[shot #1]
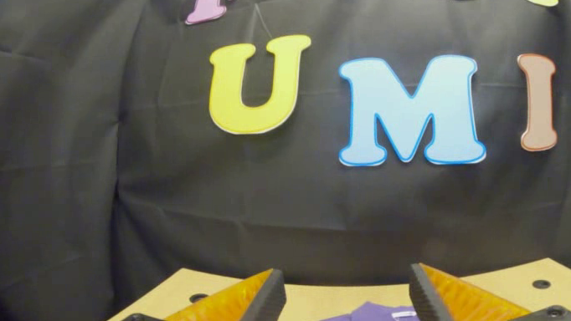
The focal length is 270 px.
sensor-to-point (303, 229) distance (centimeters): 73.9
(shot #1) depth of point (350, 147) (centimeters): 68.7
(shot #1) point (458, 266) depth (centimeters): 59.7
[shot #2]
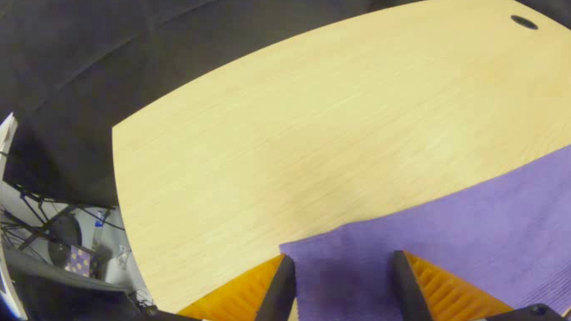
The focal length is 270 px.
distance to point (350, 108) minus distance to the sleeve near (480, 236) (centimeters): 8.8
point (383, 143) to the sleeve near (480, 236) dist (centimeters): 10.2
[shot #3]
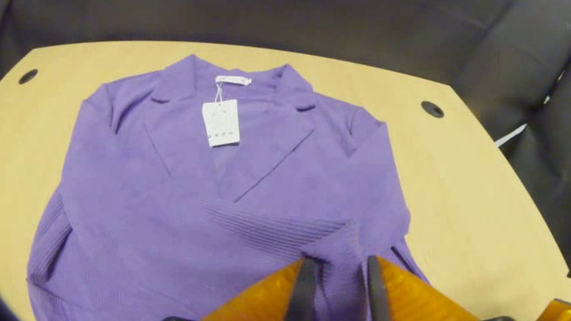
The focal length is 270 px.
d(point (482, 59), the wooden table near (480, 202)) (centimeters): 45.2
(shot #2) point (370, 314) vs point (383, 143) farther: point (383, 143)
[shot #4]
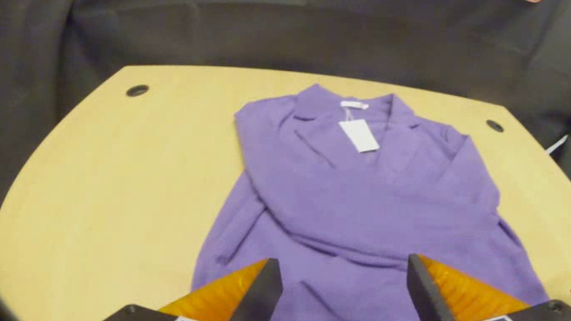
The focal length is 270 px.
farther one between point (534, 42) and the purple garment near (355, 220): point (534, 42)
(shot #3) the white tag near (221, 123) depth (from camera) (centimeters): 33.5
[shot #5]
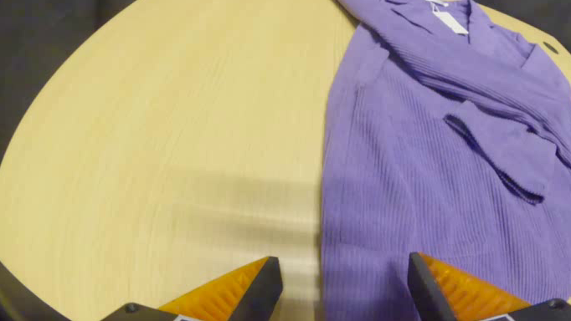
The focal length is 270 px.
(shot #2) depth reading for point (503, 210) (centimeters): 12.8
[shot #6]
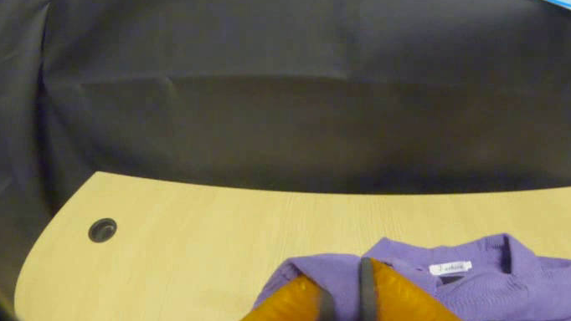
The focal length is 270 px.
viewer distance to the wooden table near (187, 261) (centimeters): 30.1
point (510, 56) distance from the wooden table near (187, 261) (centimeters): 55.4
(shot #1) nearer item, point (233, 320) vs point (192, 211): point (233, 320)
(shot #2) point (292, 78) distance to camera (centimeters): 25.3
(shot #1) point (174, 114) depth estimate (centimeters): 91.4
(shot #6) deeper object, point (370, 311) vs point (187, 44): point (187, 44)
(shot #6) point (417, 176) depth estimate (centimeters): 42.1
